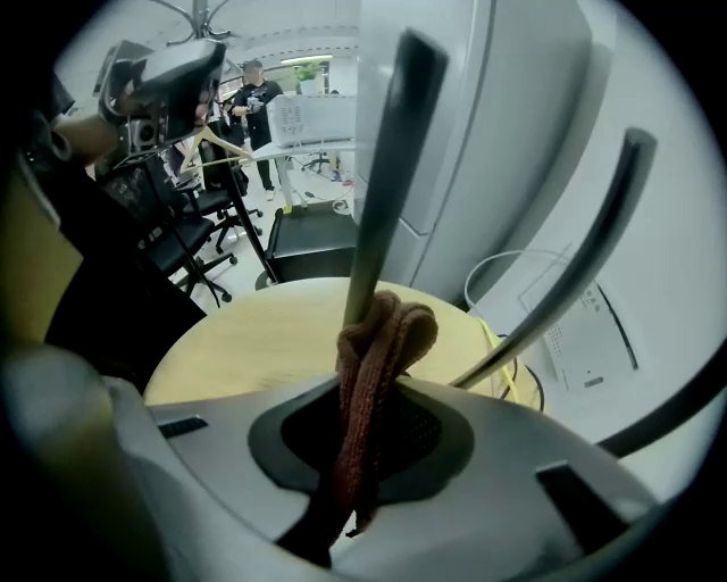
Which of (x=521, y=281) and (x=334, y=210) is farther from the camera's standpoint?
(x=334, y=210)

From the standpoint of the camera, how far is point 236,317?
20.7 centimetres

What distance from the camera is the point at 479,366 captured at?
0.285ft

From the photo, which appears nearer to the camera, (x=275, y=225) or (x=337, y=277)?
(x=337, y=277)

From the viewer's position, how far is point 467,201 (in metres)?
0.353

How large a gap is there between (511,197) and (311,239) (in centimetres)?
73.6

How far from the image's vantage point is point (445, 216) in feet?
1.211

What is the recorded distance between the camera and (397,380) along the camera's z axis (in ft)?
0.298

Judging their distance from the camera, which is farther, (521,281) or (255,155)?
(255,155)

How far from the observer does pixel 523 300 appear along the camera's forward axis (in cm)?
39.1

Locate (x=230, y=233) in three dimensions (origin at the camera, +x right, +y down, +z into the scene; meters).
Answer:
(-1.425, -0.560, 1.495)

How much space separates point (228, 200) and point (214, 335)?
56.40 inches

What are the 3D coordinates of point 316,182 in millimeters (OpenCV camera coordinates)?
(-769, -1669, 2441)

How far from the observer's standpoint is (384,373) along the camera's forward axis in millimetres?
85

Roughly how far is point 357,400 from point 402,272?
1.518 feet

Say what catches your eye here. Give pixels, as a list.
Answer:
- cloth (381,340)

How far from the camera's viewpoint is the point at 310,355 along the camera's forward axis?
0.191m

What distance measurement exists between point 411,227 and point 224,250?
1.743m
